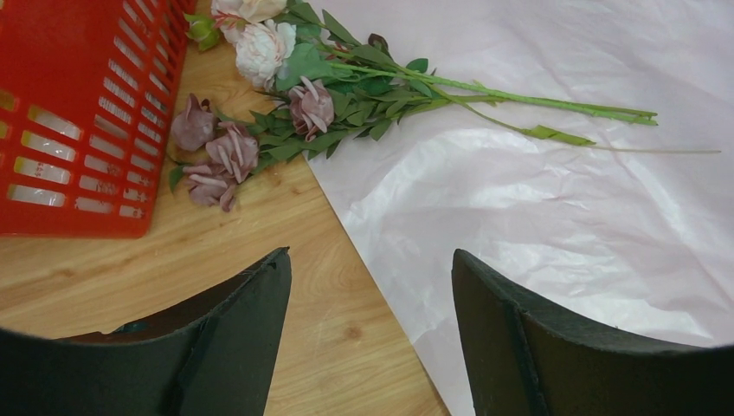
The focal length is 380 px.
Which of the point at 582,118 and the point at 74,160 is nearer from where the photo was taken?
the point at 74,160

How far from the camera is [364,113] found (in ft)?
1.100

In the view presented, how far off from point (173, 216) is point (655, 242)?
0.450 metres

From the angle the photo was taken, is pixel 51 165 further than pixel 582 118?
No

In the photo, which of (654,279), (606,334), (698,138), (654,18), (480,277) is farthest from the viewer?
(654,18)

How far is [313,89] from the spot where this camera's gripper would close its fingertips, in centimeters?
19.8

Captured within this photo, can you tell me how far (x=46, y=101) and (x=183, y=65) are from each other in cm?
18.8

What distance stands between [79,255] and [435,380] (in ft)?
1.138

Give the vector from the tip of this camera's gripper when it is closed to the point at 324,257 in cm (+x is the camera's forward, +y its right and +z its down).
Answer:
(19.6, -4.5, 2.5)

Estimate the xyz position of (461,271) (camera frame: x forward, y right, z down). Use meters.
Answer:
(0.133, 0.031, 0.021)

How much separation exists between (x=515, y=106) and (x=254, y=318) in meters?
0.344

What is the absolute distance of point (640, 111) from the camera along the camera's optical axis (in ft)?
1.195

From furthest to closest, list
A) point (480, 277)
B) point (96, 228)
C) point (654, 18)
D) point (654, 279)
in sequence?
point (654, 18), point (654, 279), point (96, 228), point (480, 277)

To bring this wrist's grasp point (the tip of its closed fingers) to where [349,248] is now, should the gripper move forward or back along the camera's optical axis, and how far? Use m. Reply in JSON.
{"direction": "forward", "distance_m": 0.197}

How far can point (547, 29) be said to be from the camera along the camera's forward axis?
0.386 m

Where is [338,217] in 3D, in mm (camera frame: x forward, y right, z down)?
(351, -34, 6)

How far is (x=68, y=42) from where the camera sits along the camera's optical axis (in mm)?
225

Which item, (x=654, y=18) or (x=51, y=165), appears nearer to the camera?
(x=51, y=165)

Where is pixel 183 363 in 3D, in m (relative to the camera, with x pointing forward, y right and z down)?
(0.064, -0.033, 0.026)

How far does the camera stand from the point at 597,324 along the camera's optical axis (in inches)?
3.13

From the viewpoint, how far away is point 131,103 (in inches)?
11.71

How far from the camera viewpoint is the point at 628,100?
0.371 m

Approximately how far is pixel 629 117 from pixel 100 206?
47.0cm

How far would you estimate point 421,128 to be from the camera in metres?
0.364

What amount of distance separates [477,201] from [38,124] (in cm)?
32.4

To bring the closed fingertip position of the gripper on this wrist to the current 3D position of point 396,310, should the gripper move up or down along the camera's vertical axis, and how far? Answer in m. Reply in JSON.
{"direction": "down", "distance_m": 0.071}

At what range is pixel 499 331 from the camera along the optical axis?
0.093m
